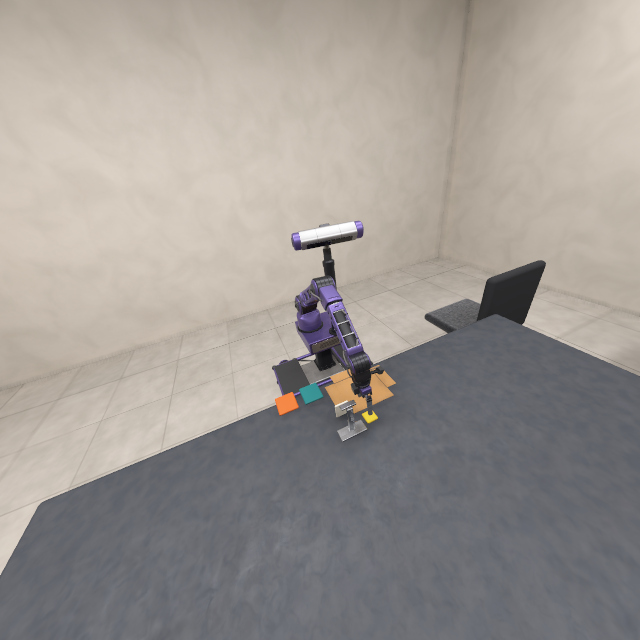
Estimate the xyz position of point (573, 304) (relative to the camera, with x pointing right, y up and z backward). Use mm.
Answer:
(2853, 174, -2662)

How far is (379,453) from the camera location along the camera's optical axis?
0.839m

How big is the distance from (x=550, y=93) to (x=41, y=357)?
249.04 inches

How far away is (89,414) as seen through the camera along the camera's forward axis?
2.271 m

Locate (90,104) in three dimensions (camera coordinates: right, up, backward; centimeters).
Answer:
(-203.0, 190.6, -209.2)

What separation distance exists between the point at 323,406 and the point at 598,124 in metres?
3.603

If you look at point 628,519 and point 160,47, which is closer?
point 628,519

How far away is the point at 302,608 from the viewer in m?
0.564

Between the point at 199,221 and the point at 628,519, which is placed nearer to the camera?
the point at 628,519

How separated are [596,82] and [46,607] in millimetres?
4618

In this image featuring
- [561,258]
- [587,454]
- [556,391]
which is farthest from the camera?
[561,258]

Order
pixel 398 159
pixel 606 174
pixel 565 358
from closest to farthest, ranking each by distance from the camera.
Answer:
pixel 565 358 < pixel 606 174 < pixel 398 159

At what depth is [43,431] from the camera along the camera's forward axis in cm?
217.1

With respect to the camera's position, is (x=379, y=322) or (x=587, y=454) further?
(x=379, y=322)

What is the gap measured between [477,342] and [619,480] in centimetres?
66.0

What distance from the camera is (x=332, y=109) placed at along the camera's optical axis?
278.2 cm

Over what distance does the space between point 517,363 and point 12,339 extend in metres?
4.584

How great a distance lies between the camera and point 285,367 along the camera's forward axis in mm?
1622

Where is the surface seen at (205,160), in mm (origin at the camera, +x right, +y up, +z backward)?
(-1238, 1724, -2557)

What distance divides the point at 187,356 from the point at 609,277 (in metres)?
4.708

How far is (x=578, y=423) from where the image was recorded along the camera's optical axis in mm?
831

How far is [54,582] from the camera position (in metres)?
0.667

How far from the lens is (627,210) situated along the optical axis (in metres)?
2.214
